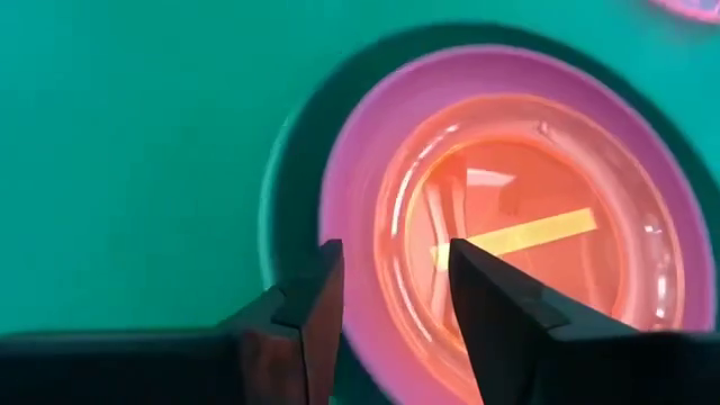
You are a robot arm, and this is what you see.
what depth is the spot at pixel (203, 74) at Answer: 21.9 centimetres, roughly.
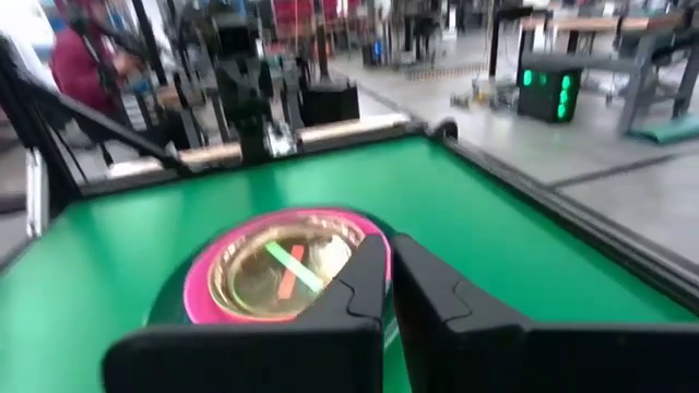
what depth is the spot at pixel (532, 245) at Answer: 40.7 centimetres, roughly.
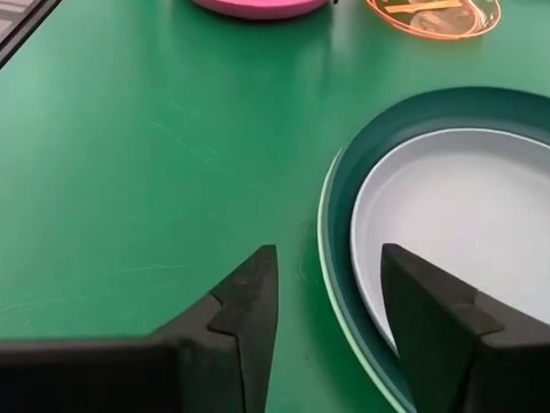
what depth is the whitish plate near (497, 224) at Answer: 23.4 centimetres, roughly.
